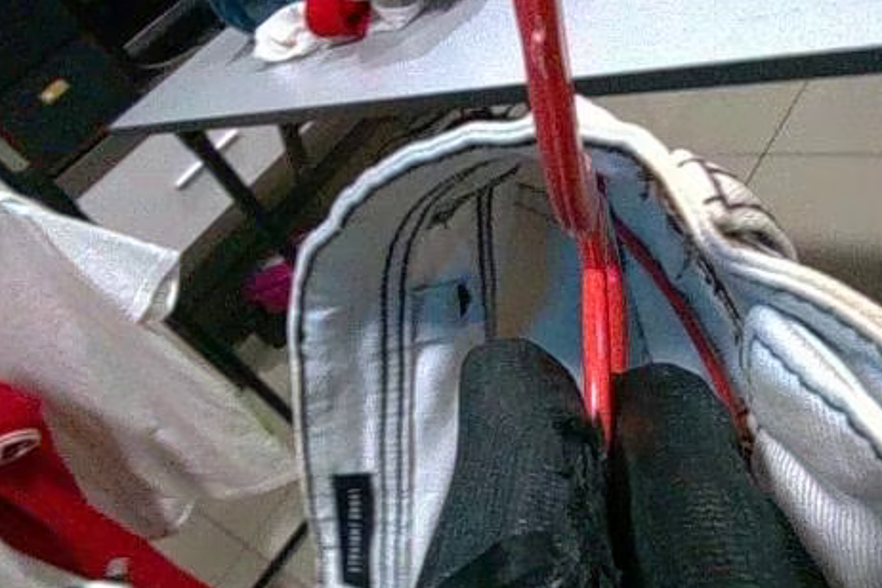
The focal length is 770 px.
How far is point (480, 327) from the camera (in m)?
0.140
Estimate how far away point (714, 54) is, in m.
0.446
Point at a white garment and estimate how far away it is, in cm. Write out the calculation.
Location: (54, 302)
Edge pixels: (44, 404), (176, 261)
Size in the image = √((176 - 44)² + (404 - 261)²) = 195 px
Real size ≈ 21.3 cm
Depth = focal length × real size / size in the image = 770 × 21.3 / 195 = 84.1 cm
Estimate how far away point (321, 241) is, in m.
0.131
